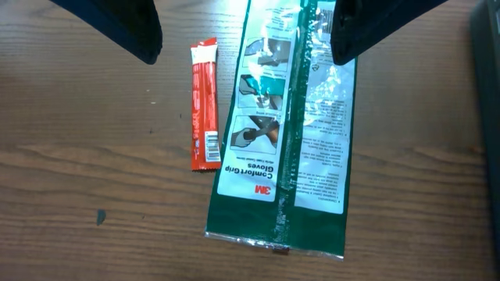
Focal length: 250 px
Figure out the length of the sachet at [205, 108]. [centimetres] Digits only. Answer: 15.8
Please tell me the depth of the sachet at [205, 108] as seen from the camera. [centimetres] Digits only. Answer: 28.4
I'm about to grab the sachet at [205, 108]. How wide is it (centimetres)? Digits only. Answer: 2.9
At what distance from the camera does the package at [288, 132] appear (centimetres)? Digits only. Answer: 26.5
